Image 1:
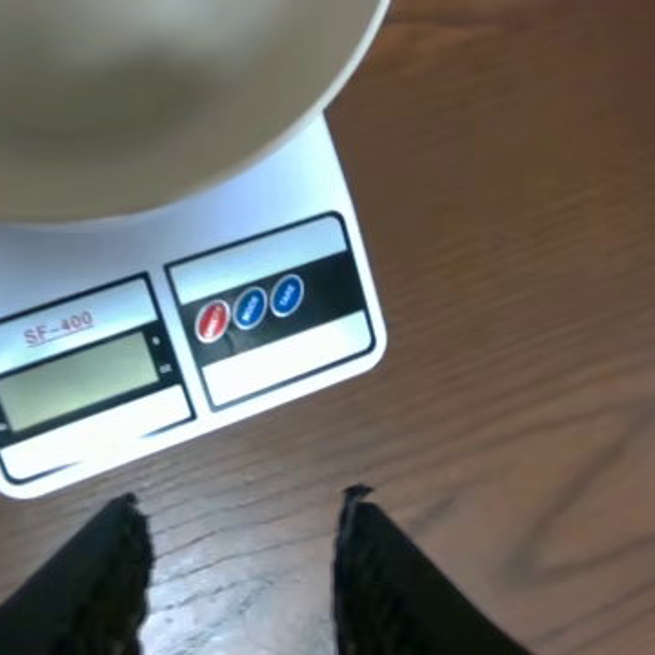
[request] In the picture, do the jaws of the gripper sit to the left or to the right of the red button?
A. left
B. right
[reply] B
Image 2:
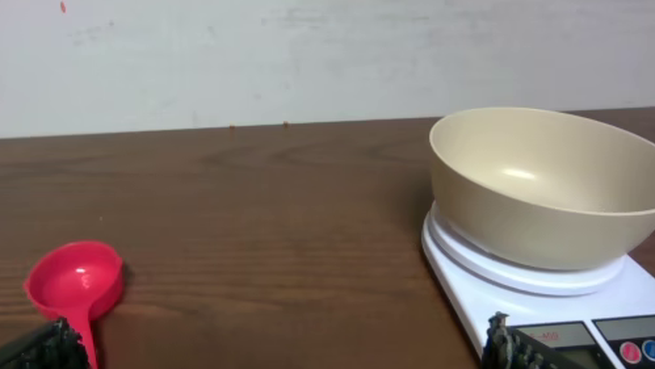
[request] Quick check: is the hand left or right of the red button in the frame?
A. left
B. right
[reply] A
